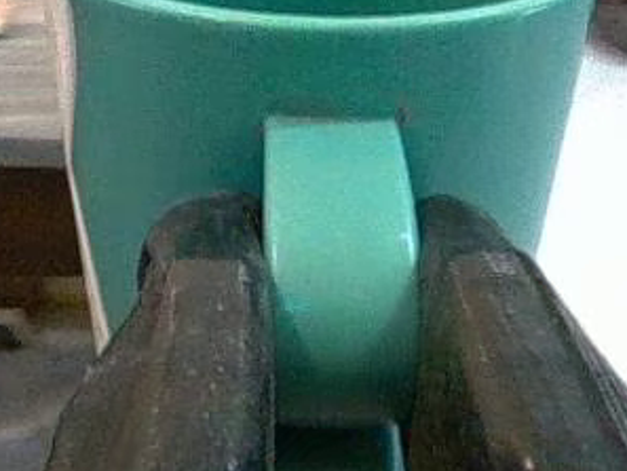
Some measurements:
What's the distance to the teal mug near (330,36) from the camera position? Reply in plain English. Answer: From the lens, the teal mug near (330,36) is about 8.7 centimeters away.
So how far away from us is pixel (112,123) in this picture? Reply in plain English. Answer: Pixel (112,123) appears at a camera distance of 10.5 centimeters.
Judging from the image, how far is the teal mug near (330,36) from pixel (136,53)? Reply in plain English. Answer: The vector from the teal mug near (330,36) to pixel (136,53) has a length of 2.3 centimeters.
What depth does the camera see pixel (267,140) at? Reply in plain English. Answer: Pixel (267,140) sits 8.9 centimeters from the camera.
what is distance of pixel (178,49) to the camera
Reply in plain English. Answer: Looking through the camera, pixel (178,49) is about 9.1 centimeters away.
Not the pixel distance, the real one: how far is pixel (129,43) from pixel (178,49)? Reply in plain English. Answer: From pixel (129,43) to pixel (178,49) it is 0.7 centimeters.
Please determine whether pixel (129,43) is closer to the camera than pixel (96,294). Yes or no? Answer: yes
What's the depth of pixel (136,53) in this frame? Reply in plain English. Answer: The distance from the camera to pixel (136,53) is 9.5 centimeters.
